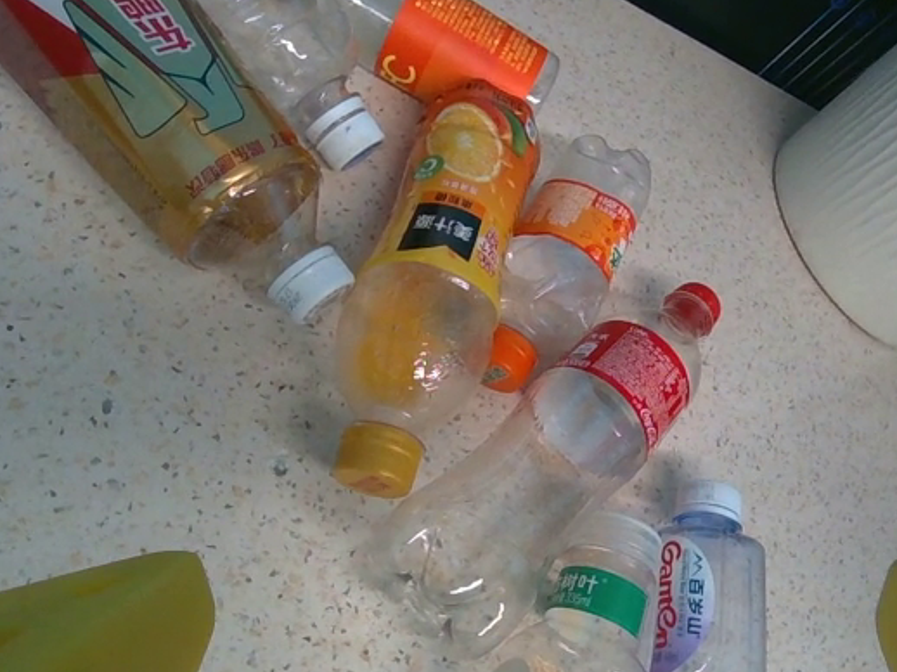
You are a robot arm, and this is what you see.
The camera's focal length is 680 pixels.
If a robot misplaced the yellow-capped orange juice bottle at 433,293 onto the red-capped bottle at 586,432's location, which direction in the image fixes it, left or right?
Left
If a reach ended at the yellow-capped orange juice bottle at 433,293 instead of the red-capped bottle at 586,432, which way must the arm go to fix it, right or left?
Right
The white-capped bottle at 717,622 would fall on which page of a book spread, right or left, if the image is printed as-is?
Right
